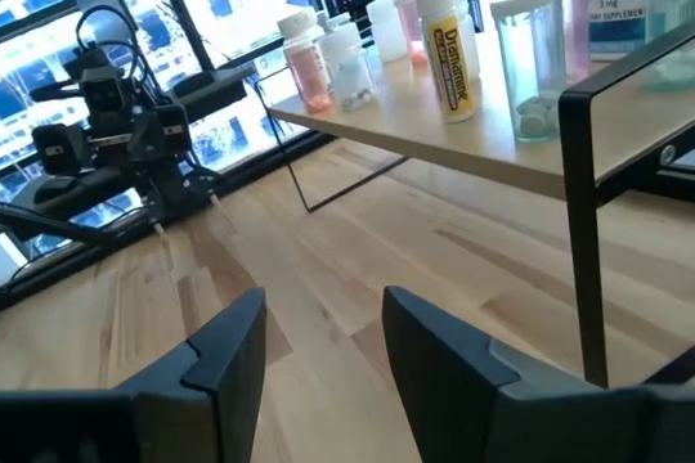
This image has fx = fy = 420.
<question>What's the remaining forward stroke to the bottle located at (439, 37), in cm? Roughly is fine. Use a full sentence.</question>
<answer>The forward offset of the bottle located at (439, 37) from the gripper's fingertips along the approach axis is 14 centimeters.</answer>
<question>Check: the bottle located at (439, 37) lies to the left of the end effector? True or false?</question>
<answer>false</answer>
